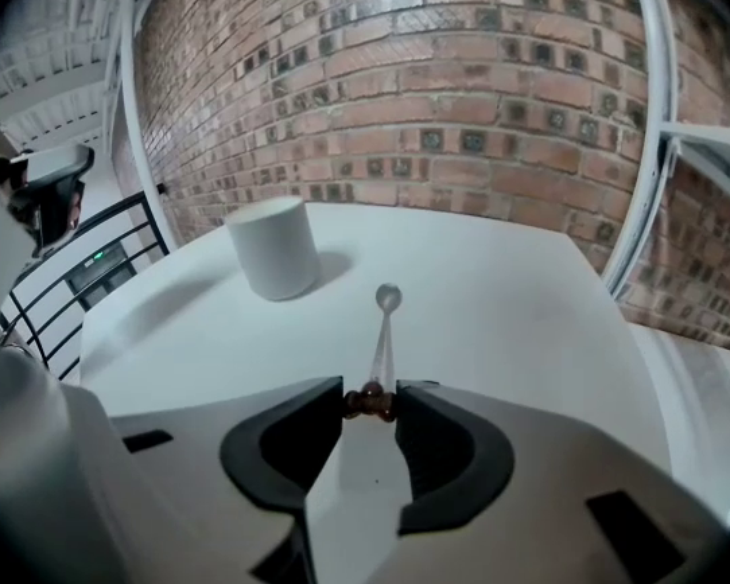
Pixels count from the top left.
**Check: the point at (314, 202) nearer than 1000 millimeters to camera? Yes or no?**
yes

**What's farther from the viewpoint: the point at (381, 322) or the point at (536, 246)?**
the point at (536, 246)

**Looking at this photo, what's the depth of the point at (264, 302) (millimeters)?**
221 millimeters

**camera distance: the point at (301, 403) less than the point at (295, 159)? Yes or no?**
yes

